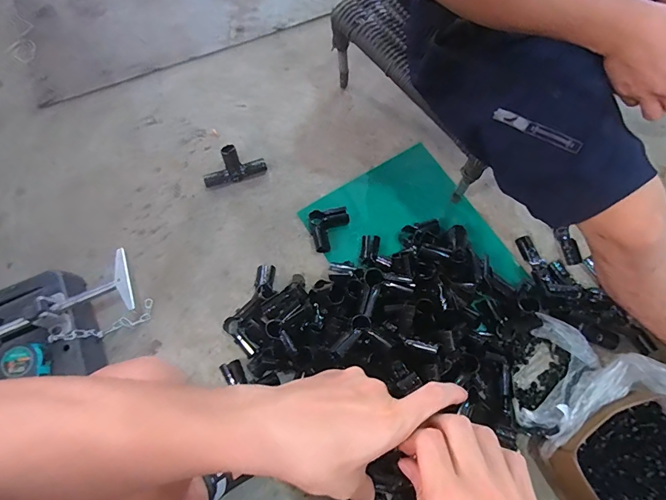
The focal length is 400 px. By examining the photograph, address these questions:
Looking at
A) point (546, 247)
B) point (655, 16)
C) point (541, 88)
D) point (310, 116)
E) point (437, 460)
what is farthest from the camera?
point (310, 116)

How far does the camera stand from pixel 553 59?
504 mm

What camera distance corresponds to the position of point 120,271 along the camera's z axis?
0.672 meters

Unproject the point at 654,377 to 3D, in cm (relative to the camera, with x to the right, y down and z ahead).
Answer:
(53.0, 21.0, 65.9)

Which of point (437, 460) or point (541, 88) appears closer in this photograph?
point (437, 460)

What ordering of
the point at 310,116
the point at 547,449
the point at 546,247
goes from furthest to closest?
the point at 310,116 > the point at 546,247 > the point at 547,449

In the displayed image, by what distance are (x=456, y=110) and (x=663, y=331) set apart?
44.0 cm

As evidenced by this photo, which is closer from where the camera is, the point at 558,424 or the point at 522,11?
the point at 522,11

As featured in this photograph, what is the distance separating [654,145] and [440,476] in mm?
983

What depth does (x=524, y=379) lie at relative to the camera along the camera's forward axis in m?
0.720

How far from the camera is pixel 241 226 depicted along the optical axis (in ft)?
2.672

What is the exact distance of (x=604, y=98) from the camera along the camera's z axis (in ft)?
1.612

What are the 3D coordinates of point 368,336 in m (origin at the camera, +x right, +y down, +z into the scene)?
(0.056, 0.136, 0.634)

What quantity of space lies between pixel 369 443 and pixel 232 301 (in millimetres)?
550

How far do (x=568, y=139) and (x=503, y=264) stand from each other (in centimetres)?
30.9

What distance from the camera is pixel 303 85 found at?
925 mm

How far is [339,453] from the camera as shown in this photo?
259mm

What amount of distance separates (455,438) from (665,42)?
0.467 meters

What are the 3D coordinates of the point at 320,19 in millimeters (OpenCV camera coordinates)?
(-32, -572, 1001)

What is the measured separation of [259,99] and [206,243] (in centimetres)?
35.0

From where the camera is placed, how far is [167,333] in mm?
746

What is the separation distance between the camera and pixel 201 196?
84.1 centimetres

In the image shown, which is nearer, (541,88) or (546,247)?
(541,88)
